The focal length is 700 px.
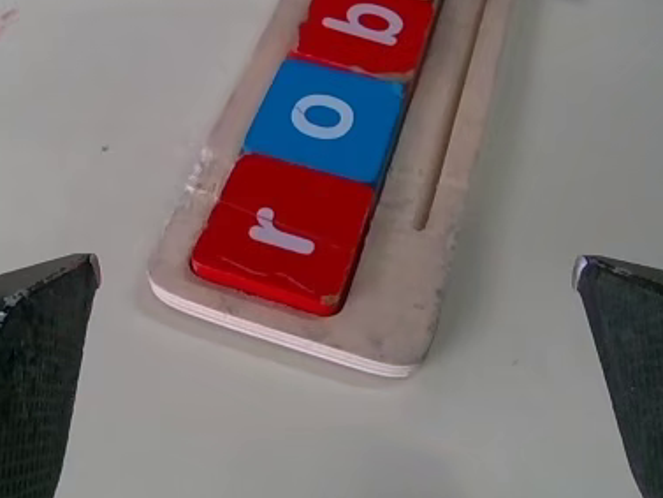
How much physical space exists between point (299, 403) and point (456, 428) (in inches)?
1.17

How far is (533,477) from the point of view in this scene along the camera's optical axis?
12.9 cm

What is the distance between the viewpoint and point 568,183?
0.540ft

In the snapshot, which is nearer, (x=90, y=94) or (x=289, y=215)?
(x=289, y=215)

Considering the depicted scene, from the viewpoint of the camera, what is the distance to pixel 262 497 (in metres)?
0.12

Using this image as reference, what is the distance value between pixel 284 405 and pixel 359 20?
0.10 metres

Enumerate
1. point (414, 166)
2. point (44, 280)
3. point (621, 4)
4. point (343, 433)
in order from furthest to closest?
1. point (621, 4)
2. point (414, 166)
3. point (343, 433)
4. point (44, 280)

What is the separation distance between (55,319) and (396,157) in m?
0.10

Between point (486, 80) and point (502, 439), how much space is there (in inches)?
3.45

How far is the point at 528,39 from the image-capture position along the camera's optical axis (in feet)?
0.62

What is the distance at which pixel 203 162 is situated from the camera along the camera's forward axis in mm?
153

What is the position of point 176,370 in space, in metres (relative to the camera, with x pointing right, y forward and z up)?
(-0.030, 0.132, -0.023)

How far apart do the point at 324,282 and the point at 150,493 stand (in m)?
0.05

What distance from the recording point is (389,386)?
0.14 m

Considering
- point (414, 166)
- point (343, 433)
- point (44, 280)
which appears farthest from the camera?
point (414, 166)

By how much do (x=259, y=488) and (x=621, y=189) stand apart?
0.348ft

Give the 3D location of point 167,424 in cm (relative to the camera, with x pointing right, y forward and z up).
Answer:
(-3.0, 12.7, -3.2)

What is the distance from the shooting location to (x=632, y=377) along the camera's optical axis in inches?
3.57

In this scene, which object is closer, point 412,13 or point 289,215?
point 289,215

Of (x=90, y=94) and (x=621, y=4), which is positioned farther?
(x=621, y=4)

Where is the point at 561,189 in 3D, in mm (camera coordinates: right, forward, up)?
(53, 164, 14)

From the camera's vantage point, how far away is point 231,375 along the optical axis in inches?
5.25

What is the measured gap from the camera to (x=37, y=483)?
0.08 m
